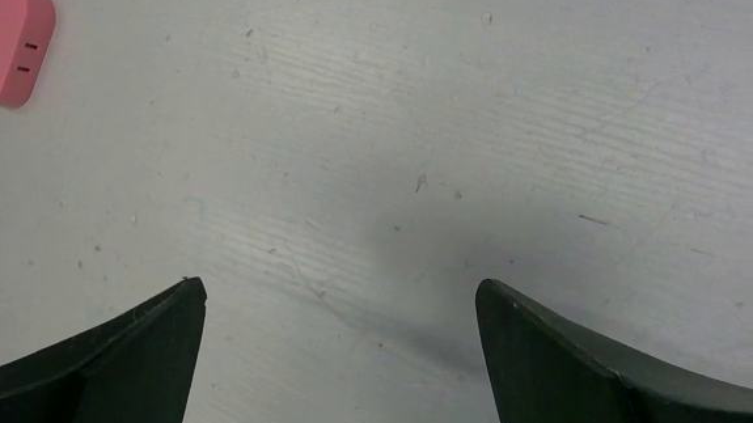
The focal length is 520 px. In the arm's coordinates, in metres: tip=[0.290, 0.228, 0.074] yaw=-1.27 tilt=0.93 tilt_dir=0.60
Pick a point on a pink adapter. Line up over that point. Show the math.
Pink adapter: at (0, 25)
Where the gripper would land: (398, 275)
Gap right in the picture: about -0.200 m
Gap up in the picture: about 0.122 m
Picture right, in the arm's axes = (cos(yaw), sin(yaw)) = (cos(-1.27), sin(-1.27)) = (0.296, -0.955)
Picture up, in the arm's axes = (-sin(yaw), cos(yaw)) = (0.955, 0.296)
Move = gap right * picture right + gap up * picture up = -0.200 * (0.296, -0.955) + 0.122 * (0.955, 0.296) = (0.057, 0.227) m
New position = tip + move = (0.290, 0.228) + (0.057, 0.227) = (0.347, 0.455) m
Distance to move = sqrt(0.057^2 + 0.227^2) = 0.234 m
Lined up before moving (within 0.02 m)? 0.234 >= 0.02, so no
